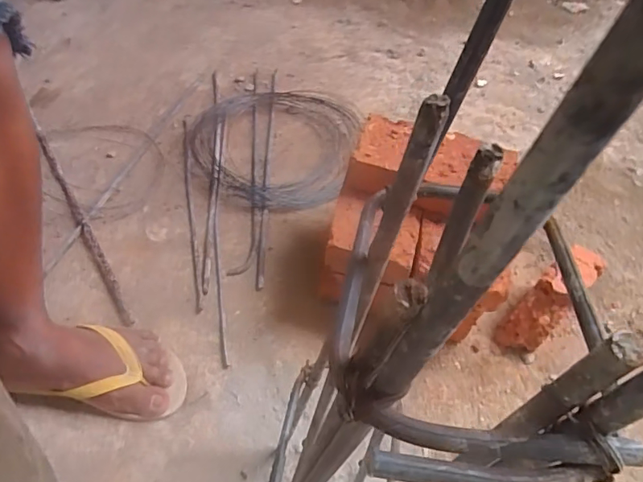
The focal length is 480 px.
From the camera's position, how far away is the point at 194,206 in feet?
2.519

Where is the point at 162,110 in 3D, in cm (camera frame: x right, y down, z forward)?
(-31.5, -25.5, 92.5)

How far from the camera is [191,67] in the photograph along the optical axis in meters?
1.001

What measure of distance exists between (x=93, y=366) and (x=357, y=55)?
0.887 m

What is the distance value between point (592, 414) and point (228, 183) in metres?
0.718

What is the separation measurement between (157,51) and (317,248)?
62.9cm

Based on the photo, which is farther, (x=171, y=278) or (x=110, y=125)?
(x=110, y=125)

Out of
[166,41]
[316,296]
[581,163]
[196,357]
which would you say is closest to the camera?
[581,163]

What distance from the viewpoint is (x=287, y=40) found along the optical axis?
1.117 metres

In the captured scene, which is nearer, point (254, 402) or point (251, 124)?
point (254, 402)

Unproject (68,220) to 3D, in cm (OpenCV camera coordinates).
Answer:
(-39.5, -3.3, 72.4)

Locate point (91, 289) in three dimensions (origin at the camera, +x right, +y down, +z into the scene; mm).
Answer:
(-331, 69, 665)

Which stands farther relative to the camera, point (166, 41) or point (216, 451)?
point (166, 41)

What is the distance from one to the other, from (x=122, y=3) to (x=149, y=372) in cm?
94.7

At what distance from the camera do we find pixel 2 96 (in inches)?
13.43

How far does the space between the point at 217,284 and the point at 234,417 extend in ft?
0.628

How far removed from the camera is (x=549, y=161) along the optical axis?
0.070 m

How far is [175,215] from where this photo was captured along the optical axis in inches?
29.77

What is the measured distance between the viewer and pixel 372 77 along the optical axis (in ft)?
3.555

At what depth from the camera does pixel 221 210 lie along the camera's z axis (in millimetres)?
772

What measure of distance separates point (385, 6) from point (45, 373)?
1176 millimetres

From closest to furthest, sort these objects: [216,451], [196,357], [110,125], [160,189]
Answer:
1. [216,451]
2. [196,357]
3. [160,189]
4. [110,125]

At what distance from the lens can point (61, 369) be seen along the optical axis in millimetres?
515
